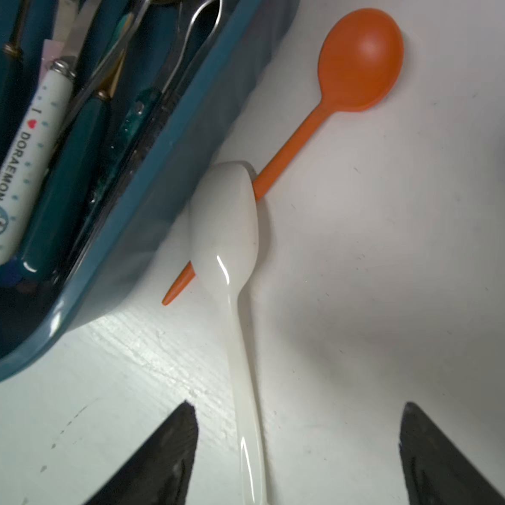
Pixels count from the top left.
the white patterned handle near column 3, row 221 offset from gripper (L/R): Left: 120mm
the orange plastic spoon near column 362, row 52 left/right of gripper: Right
the white patterned handle near column 3, row 221 distance along gripper axis: 49mm
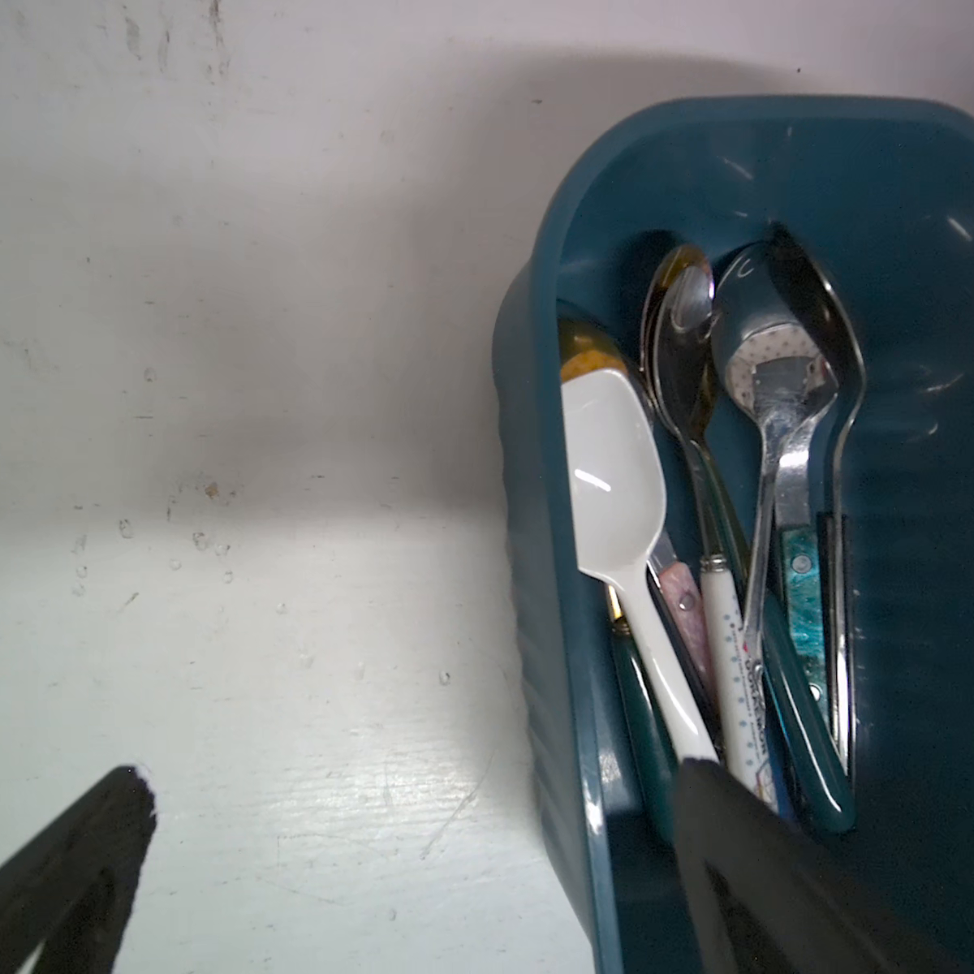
the dark teal-blue plastic tub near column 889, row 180 offset from gripper (L/R): Right: 143mm
the dark teal-blue plastic tub distance along gripper axis: 124mm
